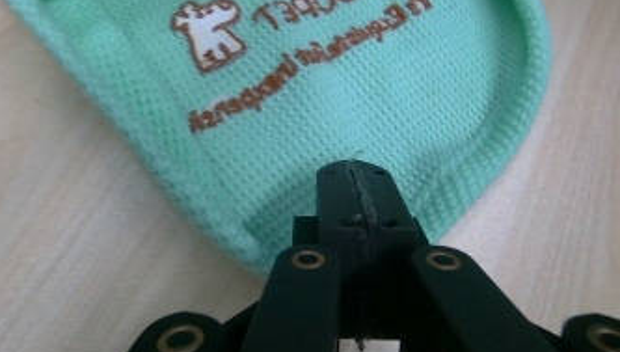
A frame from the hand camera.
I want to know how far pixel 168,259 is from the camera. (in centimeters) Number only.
10.4
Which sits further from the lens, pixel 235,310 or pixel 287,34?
pixel 287,34
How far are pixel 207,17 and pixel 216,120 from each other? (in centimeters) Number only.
3.8
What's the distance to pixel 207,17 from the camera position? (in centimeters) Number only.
12.2
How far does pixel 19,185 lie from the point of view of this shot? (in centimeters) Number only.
10.3
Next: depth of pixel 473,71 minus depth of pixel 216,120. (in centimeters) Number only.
2.8
